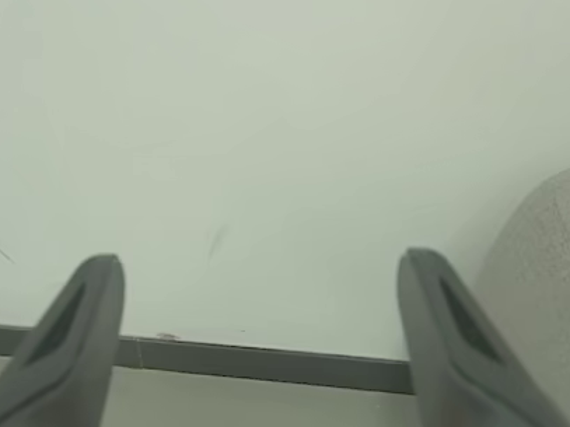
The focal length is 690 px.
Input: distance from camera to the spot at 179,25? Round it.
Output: about 58 centimetres
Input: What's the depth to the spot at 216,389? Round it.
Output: about 76 centimetres
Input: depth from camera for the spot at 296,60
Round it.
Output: about 58 centimetres
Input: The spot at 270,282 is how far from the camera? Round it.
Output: about 70 centimetres
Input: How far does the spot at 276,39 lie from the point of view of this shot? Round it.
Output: about 58 centimetres
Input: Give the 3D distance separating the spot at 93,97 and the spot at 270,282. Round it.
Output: about 25 centimetres
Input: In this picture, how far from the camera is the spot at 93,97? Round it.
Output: about 62 centimetres
